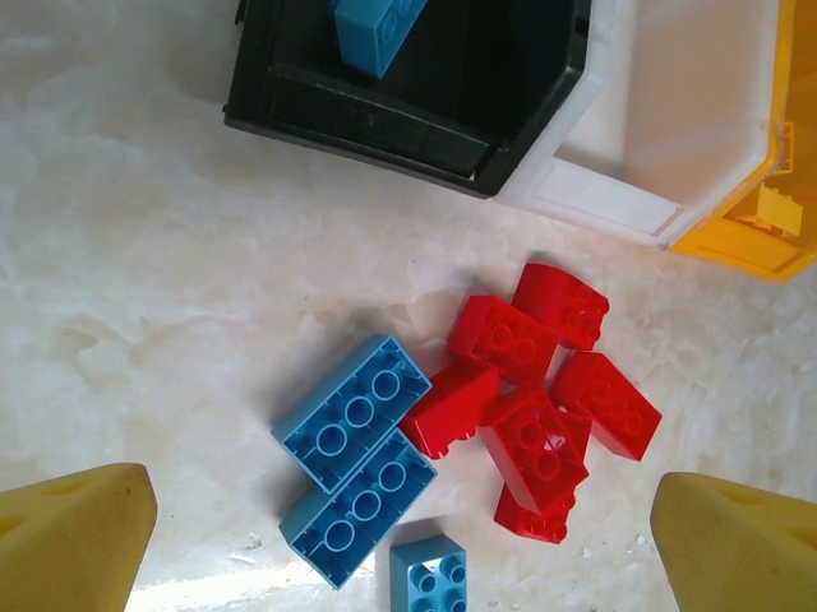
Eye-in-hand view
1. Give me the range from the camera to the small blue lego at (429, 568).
The small blue lego at (429, 568) sits about 229mm away.
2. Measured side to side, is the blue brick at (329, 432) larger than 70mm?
No.
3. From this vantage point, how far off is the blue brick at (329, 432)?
211mm or so.
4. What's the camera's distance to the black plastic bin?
Roughly 237mm from the viewpoint.
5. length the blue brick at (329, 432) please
Roughly 63mm at its longest.
